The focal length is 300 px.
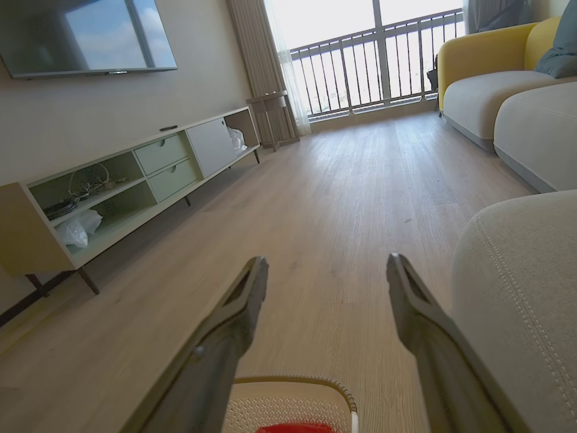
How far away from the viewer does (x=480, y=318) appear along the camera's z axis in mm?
359

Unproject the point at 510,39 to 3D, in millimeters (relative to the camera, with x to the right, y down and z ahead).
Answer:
(1666, -1341, 2011)

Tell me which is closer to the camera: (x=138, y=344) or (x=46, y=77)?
(x=138, y=344)

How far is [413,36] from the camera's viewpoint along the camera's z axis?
312.9 cm

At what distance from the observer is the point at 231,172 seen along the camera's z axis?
9.125 feet

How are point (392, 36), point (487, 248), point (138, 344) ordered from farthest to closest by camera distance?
point (392, 36)
point (138, 344)
point (487, 248)

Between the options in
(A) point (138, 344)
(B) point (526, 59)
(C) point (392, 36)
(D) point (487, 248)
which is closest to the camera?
(D) point (487, 248)

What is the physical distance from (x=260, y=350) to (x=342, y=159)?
5.631 ft

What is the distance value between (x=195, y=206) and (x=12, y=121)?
992 mm

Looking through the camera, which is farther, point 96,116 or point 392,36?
point 392,36

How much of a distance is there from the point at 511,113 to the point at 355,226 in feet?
2.720

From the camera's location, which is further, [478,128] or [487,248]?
[478,128]

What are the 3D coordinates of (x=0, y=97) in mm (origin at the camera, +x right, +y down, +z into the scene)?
(-1221, -506, 1349)

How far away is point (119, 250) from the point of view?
1.745 metres

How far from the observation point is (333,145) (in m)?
2.774

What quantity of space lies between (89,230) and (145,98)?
1.079m

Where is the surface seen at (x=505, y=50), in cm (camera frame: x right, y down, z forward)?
(165.4, -127.2, 205.1)

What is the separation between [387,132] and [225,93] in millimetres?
1615

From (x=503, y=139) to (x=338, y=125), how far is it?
2511mm

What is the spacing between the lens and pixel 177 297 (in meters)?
1.135

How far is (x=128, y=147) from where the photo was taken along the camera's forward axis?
1.491 m

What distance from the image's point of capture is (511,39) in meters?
2.008

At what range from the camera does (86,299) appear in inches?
52.21
